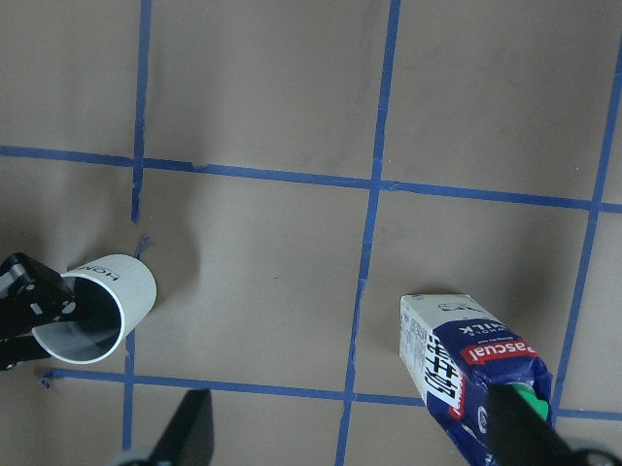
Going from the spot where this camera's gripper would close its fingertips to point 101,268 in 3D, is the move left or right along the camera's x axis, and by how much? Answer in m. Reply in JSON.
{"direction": "left", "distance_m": 0.204}

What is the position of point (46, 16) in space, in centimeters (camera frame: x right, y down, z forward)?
(-26.0, -21.1, 43.8)

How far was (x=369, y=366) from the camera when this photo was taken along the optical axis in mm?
501

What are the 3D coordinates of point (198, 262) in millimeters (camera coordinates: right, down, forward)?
(-121, 31, 479)

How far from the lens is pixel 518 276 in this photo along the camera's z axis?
0.488m

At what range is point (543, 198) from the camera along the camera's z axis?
474 millimetres

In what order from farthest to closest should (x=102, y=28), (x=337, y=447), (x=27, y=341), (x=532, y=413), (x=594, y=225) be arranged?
(x=337, y=447), (x=594, y=225), (x=102, y=28), (x=27, y=341), (x=532, y=413)

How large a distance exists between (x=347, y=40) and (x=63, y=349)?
39.2 centimetres

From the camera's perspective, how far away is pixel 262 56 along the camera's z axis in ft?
1.467

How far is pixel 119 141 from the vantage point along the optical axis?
1.503 ft

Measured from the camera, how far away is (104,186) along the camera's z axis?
46.5 centimetres

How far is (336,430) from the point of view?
51.2 centimetres

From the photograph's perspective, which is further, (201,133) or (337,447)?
(337,447)

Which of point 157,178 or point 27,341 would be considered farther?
point 157,178

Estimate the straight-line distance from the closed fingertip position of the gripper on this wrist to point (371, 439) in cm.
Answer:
40.0

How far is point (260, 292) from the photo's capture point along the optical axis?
48.5cm

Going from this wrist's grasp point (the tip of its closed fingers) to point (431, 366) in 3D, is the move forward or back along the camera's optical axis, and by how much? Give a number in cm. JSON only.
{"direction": "forward", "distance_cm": 22.5}

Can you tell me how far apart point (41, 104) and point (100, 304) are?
21.2cm

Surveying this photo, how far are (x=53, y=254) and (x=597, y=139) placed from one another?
580 millimetres

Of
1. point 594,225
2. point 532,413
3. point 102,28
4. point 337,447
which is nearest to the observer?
point 532,413

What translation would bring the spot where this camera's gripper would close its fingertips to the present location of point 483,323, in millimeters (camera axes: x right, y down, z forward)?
(128, 17, 210)

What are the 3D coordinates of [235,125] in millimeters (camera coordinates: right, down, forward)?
(-78, -109, 457)

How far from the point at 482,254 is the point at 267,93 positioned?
281 mm

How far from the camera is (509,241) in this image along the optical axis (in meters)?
0.481

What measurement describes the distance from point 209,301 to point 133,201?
13.1cm

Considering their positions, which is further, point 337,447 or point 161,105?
point 337,447

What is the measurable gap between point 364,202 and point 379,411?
0.777ft
